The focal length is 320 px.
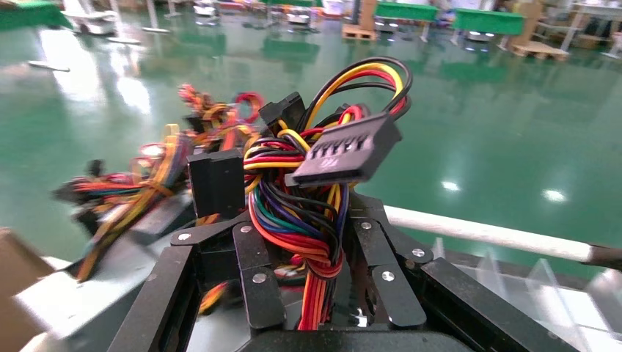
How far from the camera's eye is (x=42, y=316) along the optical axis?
8.03 inches

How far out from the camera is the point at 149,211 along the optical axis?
0.273 m

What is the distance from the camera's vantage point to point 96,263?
236mm

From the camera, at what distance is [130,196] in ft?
0.847

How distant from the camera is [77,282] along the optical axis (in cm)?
22.3

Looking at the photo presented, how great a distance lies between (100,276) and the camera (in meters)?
0.228

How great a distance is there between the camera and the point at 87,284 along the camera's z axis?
0.223 metres

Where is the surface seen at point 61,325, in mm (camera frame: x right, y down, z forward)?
(-159, 92, 200)

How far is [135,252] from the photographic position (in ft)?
0.811

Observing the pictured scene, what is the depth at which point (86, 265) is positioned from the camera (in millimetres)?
228

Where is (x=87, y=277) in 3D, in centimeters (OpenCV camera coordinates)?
(-16.2, 7.0, 22.7)
